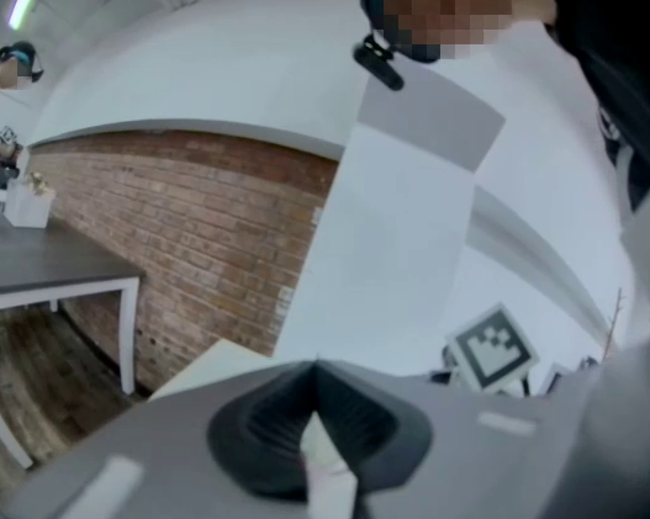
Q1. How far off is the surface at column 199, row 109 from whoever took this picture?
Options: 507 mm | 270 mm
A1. 507 mm

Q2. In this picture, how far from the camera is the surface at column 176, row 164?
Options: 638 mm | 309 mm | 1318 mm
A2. 638 mm

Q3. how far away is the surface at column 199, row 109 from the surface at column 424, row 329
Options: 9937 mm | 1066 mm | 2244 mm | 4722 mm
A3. 1066 mm

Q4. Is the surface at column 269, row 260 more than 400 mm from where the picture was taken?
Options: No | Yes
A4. Yes

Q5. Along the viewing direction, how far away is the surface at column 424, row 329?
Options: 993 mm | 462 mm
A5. 462 mm

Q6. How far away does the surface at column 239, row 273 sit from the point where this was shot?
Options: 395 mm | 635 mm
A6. 635 mm

